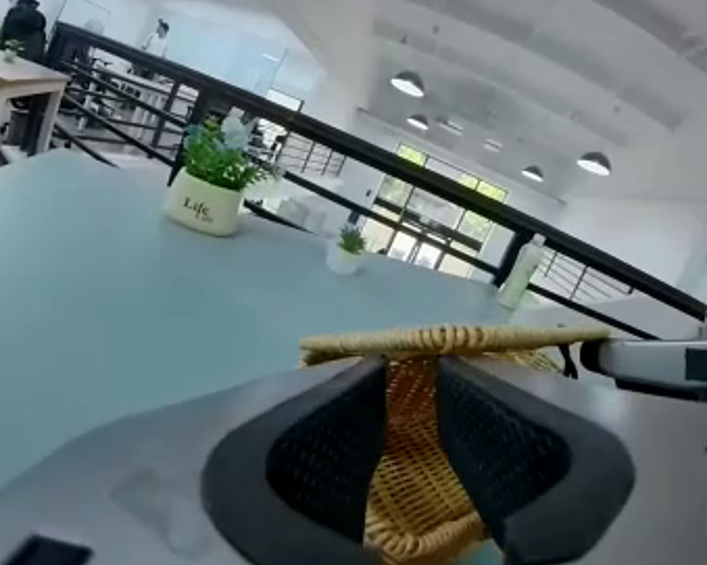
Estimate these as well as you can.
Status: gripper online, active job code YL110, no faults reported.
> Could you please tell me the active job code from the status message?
YL110
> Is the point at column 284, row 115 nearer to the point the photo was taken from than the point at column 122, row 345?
no
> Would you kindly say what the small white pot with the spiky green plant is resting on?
The small white pot is on the pale blue-grey tabletop.
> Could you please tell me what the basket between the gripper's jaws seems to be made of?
Woven wicker
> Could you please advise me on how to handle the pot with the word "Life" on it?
Grip it gently around the pot itself and keep it upright, avoiding the leaves and flowers.
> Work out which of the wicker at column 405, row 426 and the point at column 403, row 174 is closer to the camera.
the wicker at column 405, row 426
